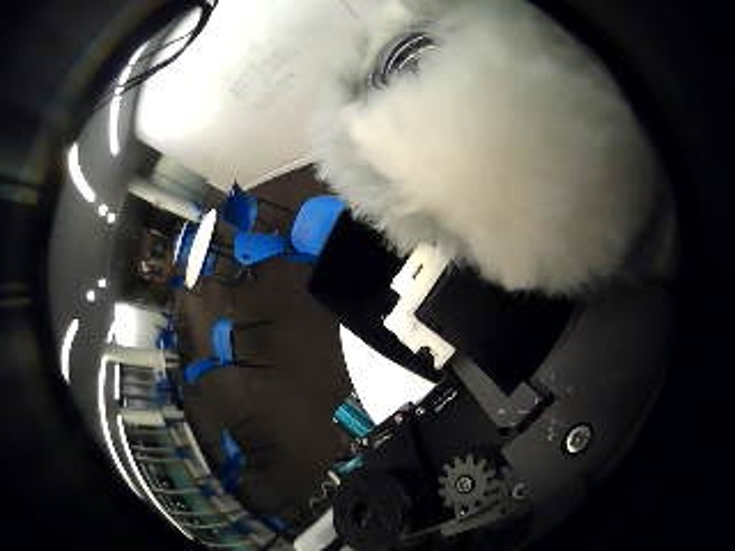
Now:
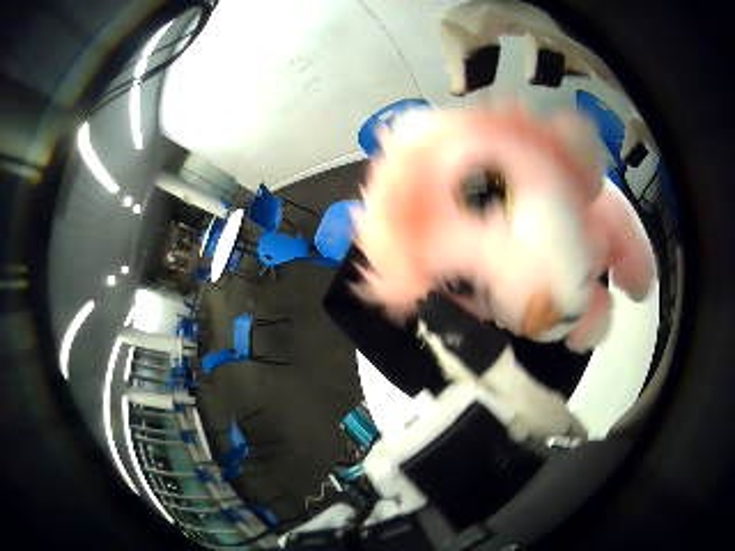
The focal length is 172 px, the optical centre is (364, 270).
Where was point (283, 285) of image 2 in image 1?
[261, 286]
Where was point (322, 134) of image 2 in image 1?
[295, 130]
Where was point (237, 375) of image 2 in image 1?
[223, 383]
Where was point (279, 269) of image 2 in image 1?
[256, 270]
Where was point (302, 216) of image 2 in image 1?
[275, 215]
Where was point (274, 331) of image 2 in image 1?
[256, 334]
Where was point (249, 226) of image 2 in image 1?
[223, 227]
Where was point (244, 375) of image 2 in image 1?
[230, 382]
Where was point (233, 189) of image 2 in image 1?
[204, 190]
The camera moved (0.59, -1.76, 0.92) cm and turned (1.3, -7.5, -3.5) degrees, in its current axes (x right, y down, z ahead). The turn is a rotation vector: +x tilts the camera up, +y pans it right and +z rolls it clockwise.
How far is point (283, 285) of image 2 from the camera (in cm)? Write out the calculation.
Match in image 1: (261, 286)
Lens distortion: too large to triangulate
Estimated depth ~ 212.6 cm
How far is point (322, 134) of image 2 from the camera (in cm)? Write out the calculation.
Match in image 1: (295, 130)
Lens distortion: too large to triangulate
Estimated depth ~ 197.9 cm
